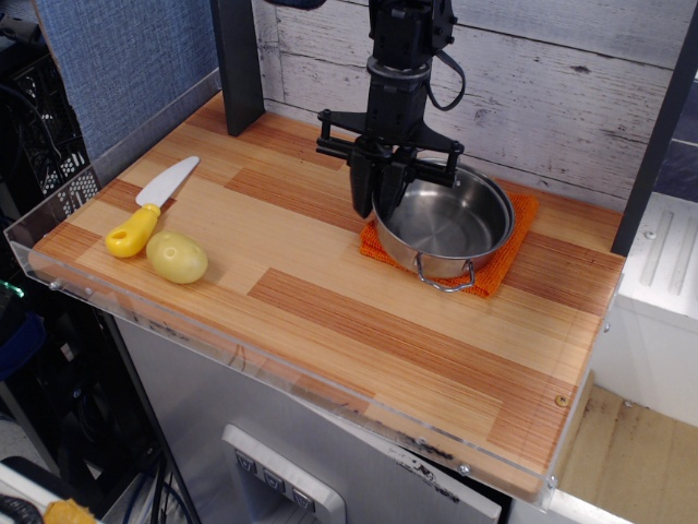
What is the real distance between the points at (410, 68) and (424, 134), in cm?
5.3
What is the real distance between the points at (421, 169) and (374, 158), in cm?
3.4
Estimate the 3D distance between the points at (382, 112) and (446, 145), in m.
0.047
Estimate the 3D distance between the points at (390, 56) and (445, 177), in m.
0.088
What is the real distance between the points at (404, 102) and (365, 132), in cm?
3.6
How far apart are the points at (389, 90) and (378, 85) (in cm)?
0.8
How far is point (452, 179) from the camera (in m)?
0.441
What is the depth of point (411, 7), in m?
0.399
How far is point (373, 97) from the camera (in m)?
0.423
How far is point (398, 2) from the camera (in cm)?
40.4
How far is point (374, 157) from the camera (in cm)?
45.4
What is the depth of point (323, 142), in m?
0.463
